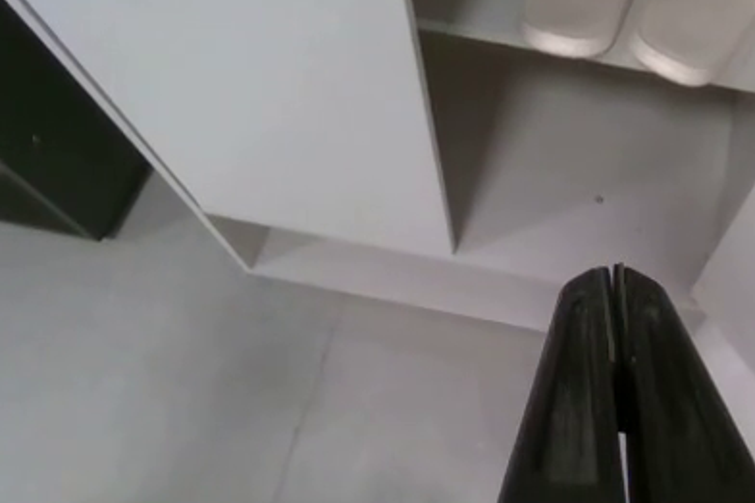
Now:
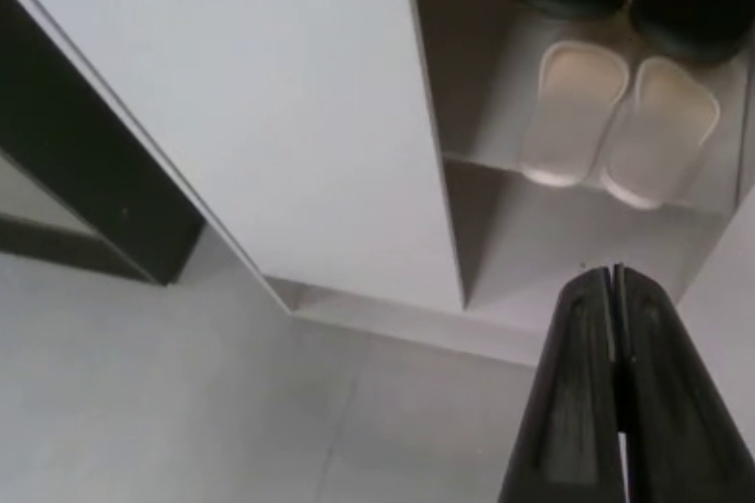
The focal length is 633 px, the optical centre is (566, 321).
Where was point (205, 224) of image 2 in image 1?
[147, 166]
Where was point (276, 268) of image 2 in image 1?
[222, 205]
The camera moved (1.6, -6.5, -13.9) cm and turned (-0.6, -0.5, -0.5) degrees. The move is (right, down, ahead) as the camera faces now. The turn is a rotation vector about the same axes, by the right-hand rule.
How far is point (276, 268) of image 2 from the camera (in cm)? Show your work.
In image 1: (222, 205)
Lens distortion: small
Without the rotation = (222, 205) rotated by (0.6, 0.5, 0.5) degrees = (229, 196)
Parallax in y = 196 − 268 = -72 px
Pixels from centre = 196 − 321 = -125 px
Depth = (focal length × move down − pixels from centre × move ahead) ÷ parallax = (633 × (-6.5) − (-125) × (-13.9)) ÷ (-72) = (-4114.5 − 1737.5) ÷ (-72) = -5852 ÷ (-72) = 81.3 cm
